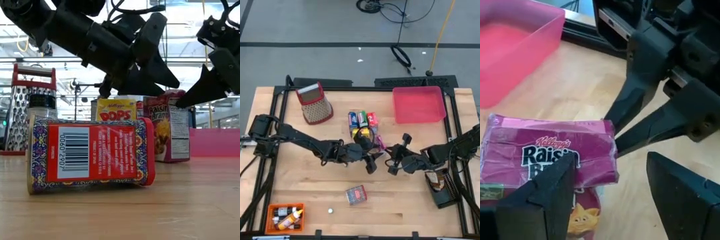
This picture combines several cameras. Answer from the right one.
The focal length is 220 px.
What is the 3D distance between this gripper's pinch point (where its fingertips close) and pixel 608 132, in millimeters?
18

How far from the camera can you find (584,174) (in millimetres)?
108

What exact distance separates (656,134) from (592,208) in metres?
0.062

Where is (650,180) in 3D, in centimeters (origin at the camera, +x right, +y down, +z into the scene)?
(2.3, 2.8, 10.0)

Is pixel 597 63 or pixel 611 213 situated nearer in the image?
pixel 611 213

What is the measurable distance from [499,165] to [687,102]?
106 millimetres

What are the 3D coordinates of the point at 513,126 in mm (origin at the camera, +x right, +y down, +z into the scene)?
(-46, 3, 112)

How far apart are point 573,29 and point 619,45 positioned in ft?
1.061

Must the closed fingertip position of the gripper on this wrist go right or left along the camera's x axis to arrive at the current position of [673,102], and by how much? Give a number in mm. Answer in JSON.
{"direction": "right", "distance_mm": 39}

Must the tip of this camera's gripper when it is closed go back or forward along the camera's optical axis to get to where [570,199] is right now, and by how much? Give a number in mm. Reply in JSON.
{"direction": "back", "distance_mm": 20}

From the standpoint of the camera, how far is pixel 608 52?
443 millimetres

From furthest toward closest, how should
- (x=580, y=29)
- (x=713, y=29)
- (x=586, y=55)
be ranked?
(x=580, y=29) → (x=586, y=55) → (x=713, y=29)

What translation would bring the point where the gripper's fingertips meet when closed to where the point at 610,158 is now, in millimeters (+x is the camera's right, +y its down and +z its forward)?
(1, 0, 4)

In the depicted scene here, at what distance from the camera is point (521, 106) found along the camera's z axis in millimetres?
296

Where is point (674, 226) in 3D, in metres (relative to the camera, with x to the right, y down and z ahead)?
(0.027, 0.039, 0.080)

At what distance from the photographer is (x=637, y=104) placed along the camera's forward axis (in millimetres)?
139

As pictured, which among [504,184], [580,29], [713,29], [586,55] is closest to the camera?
[504,184]

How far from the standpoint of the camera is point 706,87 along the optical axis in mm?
121

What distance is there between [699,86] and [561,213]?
97mm

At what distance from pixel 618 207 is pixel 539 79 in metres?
0.236

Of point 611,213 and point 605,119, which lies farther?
point 611,213

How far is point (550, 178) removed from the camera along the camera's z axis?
75 mm

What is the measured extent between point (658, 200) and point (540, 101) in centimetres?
25.2

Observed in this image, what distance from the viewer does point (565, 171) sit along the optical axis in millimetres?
82

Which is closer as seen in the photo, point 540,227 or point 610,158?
point 540,227

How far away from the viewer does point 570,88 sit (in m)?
0.344

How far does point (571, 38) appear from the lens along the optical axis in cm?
45.4
